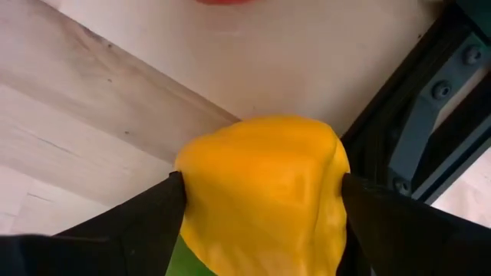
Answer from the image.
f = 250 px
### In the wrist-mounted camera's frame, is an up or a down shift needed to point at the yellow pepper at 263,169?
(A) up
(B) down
(A) up

